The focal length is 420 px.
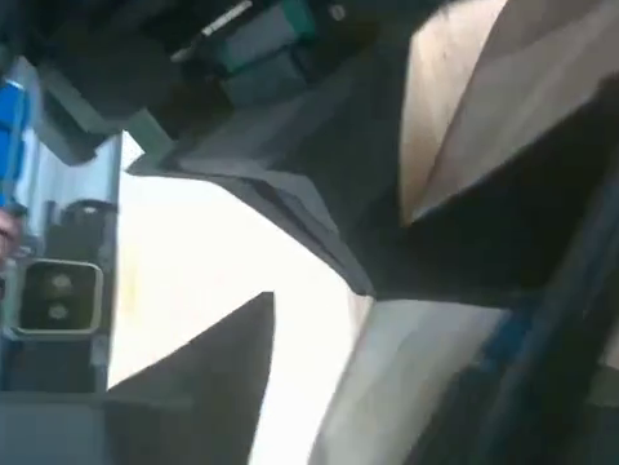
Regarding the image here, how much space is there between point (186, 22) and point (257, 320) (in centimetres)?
6.8

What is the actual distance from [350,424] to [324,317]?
3.4 centimetres

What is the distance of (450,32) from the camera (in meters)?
0.125

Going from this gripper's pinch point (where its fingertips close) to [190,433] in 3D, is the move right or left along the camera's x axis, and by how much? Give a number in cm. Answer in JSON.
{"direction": "left", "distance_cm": 2.8}

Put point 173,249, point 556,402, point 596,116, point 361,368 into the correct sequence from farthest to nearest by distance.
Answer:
point 173,249, point 361,368, point 596,116, point 556,402

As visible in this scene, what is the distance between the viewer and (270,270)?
165 mm

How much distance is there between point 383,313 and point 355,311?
0.011 metres

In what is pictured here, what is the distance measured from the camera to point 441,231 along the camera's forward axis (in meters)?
0.114

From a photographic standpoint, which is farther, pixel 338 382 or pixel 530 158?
pixel 338 382

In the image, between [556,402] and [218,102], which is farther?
[218,102]

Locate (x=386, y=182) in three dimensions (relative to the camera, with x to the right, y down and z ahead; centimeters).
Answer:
(1.8, -1.2, 9.9)

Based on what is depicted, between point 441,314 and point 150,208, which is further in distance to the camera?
point 150,208

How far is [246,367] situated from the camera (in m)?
0.077

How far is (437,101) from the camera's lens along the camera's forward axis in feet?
0.406

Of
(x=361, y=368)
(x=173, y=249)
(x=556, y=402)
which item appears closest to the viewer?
(x=556, y=402)

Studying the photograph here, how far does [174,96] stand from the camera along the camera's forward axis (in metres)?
0.102

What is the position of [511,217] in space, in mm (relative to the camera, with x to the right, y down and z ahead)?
(50, -4, 102)

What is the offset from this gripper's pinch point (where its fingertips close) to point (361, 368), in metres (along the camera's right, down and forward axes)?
(0.004, 0.023, 0.019)

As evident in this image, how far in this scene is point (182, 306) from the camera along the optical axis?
206 millimetres

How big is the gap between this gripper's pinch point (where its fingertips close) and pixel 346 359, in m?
0.032

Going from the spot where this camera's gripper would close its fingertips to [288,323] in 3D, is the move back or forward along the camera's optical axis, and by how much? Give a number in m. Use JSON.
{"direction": "forward", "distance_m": 0.044}

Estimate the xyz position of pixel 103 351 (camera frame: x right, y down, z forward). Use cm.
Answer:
(-12.7, 7.4, 26.0)

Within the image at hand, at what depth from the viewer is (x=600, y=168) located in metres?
0.091

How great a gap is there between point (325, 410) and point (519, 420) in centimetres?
7.5

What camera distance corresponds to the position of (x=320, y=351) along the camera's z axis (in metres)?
0.140

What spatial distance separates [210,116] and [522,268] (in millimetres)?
85

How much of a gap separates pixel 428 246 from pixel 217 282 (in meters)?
0.107
